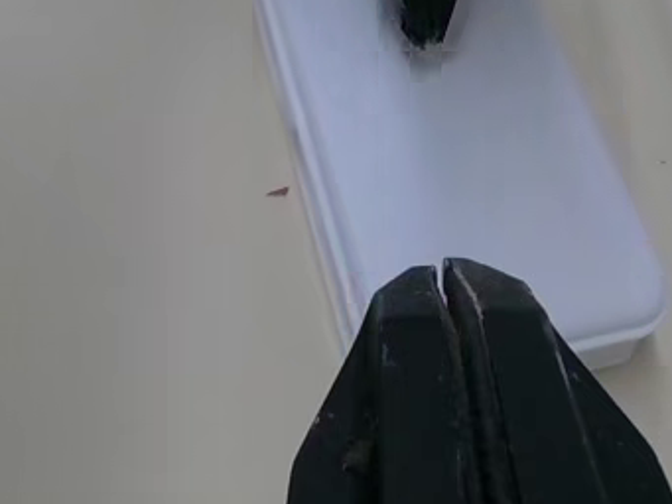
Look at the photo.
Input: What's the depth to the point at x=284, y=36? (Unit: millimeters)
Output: 270
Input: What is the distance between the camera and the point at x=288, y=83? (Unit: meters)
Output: 0.260
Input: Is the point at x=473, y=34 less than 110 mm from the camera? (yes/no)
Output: No.
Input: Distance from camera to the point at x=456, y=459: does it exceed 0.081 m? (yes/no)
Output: No.
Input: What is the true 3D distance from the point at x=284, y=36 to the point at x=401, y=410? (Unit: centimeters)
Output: 22.4
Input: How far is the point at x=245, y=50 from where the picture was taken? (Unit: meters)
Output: 0.270
